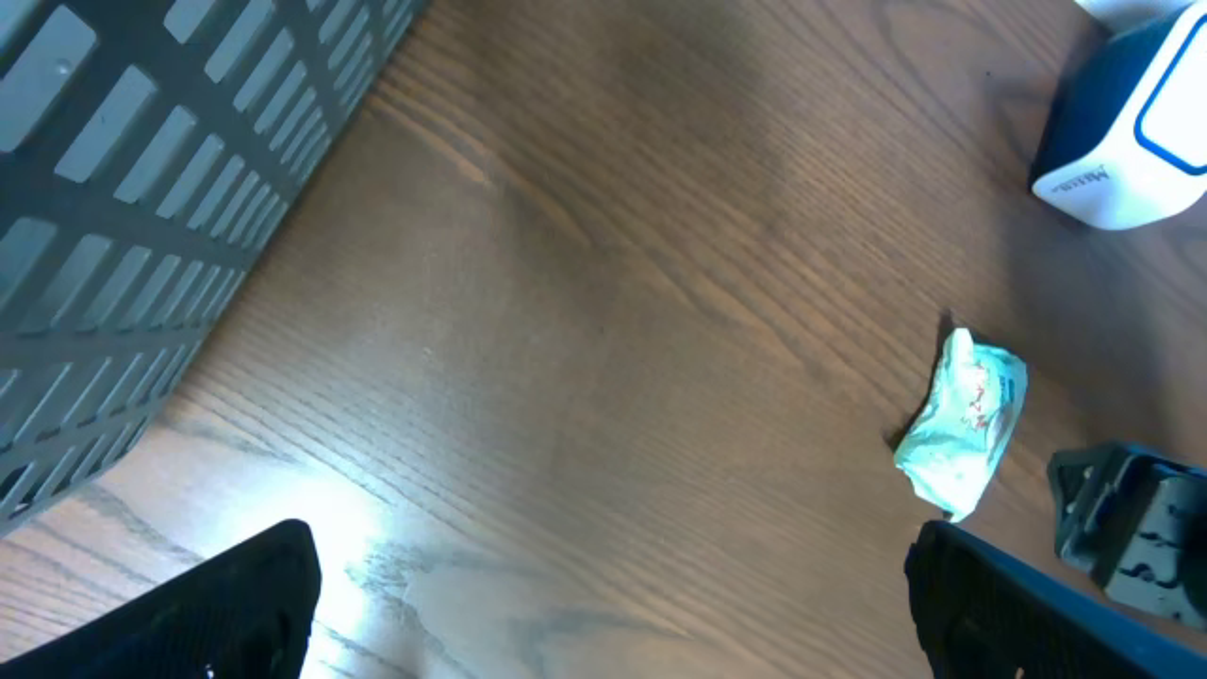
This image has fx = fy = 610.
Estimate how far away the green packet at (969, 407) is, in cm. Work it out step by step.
True span ≈ 11.8 cm
Opposite edges: (928, 499), (996, 348)
Apparent span = √((996 − 928)² + (499 − 348)²) = 166 px
Depth = focal length × true span ÷ apparent span = 610 × 11.8 ÷ 166 = 43.4 cm
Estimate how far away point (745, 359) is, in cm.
38.9
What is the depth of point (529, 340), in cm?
35.7
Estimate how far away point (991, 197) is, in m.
0.434
